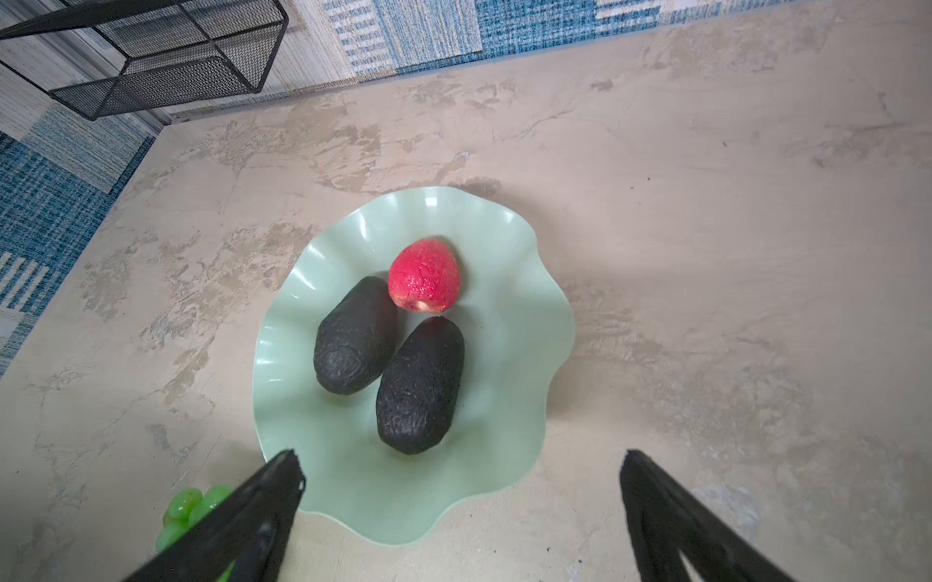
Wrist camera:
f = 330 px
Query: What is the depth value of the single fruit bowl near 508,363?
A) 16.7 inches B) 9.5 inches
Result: B) 9.5 inches
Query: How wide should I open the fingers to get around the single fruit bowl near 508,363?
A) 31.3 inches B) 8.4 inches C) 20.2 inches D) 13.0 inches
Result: B) 8.4 inches
